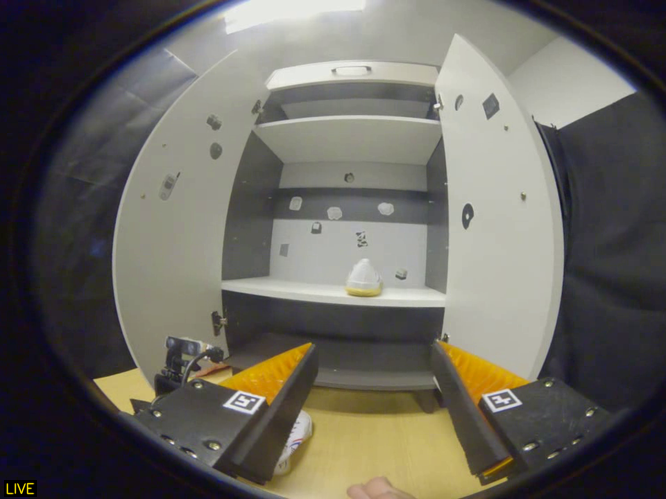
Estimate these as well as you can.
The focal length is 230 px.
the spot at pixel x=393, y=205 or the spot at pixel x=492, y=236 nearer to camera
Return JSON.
{"estimate": "spot at pixel x=492, y=236"}
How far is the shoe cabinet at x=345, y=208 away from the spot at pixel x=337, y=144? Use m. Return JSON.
{"estimate_m": 0.23}
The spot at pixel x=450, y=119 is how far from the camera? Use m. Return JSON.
{"estimate_m": 0.33}
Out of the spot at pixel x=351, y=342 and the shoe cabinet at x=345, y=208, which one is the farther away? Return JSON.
{"estimate": "shoe cabinet at x=345, y=208"}
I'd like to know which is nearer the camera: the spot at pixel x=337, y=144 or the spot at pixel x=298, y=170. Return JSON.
{"estimate": "spot at pixel x=337, y=144"}
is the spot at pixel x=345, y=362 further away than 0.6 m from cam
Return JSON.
{"estimate": false}
